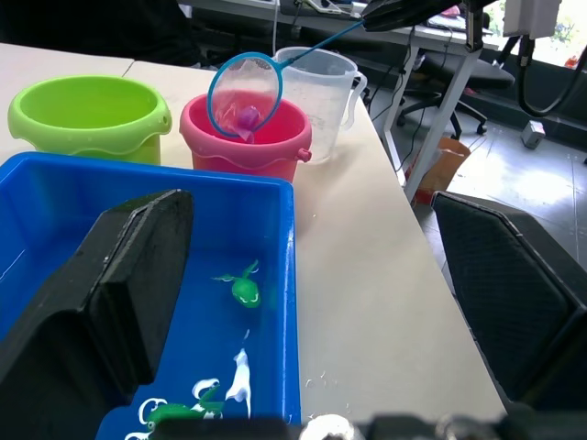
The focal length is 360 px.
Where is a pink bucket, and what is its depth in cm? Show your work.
Position in the image: (278, 155)
Endpoints: (182, 134), (310, 142)
Span in the image = √((310 - 182)² + (142 - 134)²) = 128 px
Physical span ≈ 10.2 cm
Depth = focal length × physical span / span in the image = 360 × 10.2 / 128 = 28.7 cm
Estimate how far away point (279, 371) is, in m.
0.164
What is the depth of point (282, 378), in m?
0.161
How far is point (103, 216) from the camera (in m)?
0.071
